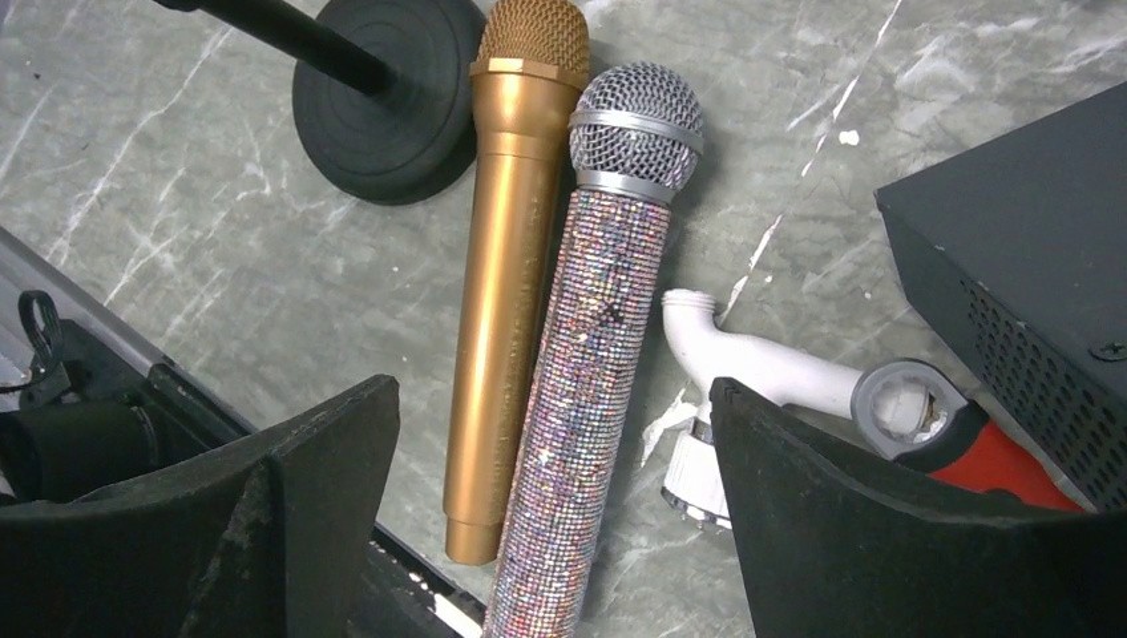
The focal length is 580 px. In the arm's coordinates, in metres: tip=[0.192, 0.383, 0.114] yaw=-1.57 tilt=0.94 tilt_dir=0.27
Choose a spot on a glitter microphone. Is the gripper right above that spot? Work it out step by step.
Glitter microphone: pixel (592, 359)
Where the gripper would land: (625, 370)
Gap right in the image ≈ -0.011 m
Gap up in the image ≈ 0.005 m
Image right, in the arm's axes = (cos(yaw), sin(yaw)) = (cos(-1.57), sin(-1.57)) = (0.001, -1.000)
Image up, in the arm's axes = (-sin(yaw), cos(yaw)) = (1.000, 0.001)
Move = gap right * image right + gap up * image up = -0.011 * (0.001, -1.000) + 0.005 * (1.000, 0.001) = (0.005, 0.011) m
New position = tip + move = (0.192, 0.383) + (0.005, 0.011) = (0.197, 0.394) m
Length of the move = sqrt(0.005^2 + 0.011^2) = 0.012 m
Lined up (within 0.02 m)? 0.012 < 0.02, so yes
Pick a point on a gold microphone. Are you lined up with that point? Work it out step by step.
Gold microphone: pixel (511, 225)
Where the gripper would land: (625, 370)
Gap right in the image ≈ -0.044 m
Gap up in the image ≈ 0.056 m
Image right, in the arm's axes = (cos(yaw), sin(yaw)) = (cos(-1.57), sin(-1.57)) = (0.001, -1.000)
Image up, in the arm's axes = (-sin(yaw), cos(yaw)) = (1.000, 0.001)
Move = gap right * image right + gap up * image up = -0.044 * (0.001, -1.000) + 0.056 * (1.000, 0.001) = (0.056, 0.044) m
New position = tip + move = (0.192, 0.383) + (0.056, 0.044) = (0.248, 0.427) m
Length of the move = sqrt(0.056^2 + 0.044^2) = 0.071 m
Lined up (within 0.02 m)? 0.071 >= 0.02, so no
